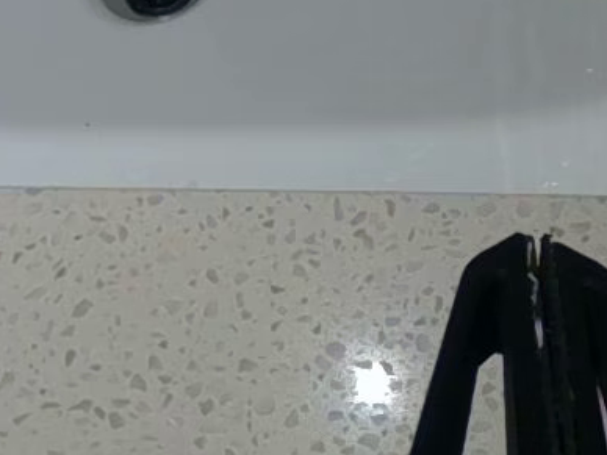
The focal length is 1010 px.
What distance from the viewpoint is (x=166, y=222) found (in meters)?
0.26

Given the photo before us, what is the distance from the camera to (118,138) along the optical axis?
1.469 ft

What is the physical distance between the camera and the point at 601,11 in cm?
41.1

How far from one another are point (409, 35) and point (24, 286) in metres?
0.24

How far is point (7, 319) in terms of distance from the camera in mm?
251

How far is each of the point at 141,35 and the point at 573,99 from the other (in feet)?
0.66

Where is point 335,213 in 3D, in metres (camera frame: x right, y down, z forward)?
(0.009, -0.003, 0.247)

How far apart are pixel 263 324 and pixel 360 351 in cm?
2.5

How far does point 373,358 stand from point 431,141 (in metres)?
0.20

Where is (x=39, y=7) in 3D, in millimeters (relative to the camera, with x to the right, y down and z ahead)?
(-120, -102, 505)

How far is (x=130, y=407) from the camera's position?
0.745 ft

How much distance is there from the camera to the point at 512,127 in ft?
1.30

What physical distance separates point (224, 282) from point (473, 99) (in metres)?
0.20

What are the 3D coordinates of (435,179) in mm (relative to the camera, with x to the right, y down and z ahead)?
(53, -19, 393)

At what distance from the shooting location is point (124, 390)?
0.756 feet

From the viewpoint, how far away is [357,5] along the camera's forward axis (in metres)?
0.46

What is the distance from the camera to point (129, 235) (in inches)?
10.17
